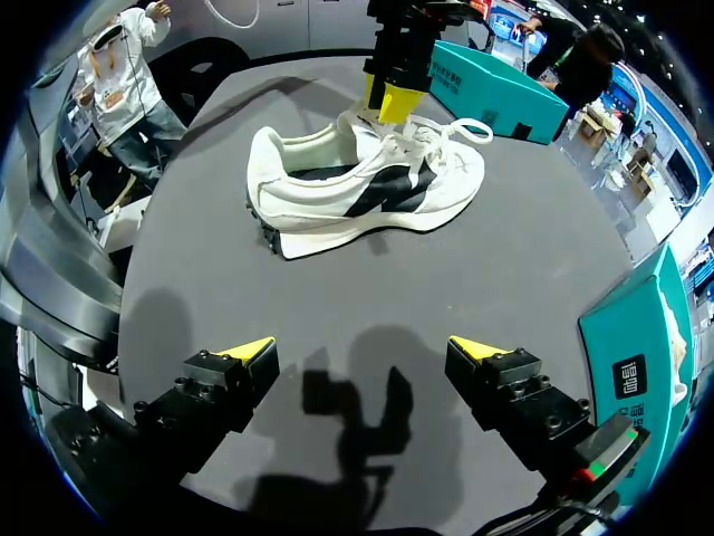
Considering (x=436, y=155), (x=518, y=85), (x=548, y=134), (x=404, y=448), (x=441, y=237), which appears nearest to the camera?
(x=404, y=448)

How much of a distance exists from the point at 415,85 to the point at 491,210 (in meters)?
0.227

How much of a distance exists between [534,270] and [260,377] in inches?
12.48

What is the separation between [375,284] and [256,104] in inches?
19.79

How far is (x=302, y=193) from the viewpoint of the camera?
181 millimetres

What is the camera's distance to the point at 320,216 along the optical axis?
0.666 ft

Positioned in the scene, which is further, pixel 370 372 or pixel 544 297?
pixel 544 297

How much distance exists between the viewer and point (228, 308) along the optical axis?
210 mm

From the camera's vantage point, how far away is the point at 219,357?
0.069 meters

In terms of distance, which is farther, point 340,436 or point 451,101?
point 451,101

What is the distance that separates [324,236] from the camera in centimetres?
23.9

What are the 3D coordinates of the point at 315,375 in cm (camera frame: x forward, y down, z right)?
(18.8, 10.5, -4.2)

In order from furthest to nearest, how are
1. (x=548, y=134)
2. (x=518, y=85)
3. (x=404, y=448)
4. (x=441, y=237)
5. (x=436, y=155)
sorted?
(x=548, y=134) → (x=518, y=85) → (x=441, y=237) → (x=436, y=155) → (x=404, y=448)

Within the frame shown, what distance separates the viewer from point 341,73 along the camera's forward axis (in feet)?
1.772

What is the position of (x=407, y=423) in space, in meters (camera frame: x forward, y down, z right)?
(0.169, 0.147, 0.040)

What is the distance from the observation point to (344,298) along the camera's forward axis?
225 mm

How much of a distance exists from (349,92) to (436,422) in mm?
618

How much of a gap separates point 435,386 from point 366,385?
0.209 ft

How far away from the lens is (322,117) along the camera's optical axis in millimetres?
388

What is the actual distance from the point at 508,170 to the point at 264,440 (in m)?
0.513

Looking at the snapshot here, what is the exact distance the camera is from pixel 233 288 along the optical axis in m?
0.221

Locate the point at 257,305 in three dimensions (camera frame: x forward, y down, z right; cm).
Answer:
(21.5, 4.8, -10.4)

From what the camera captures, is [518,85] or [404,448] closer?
[404,448]
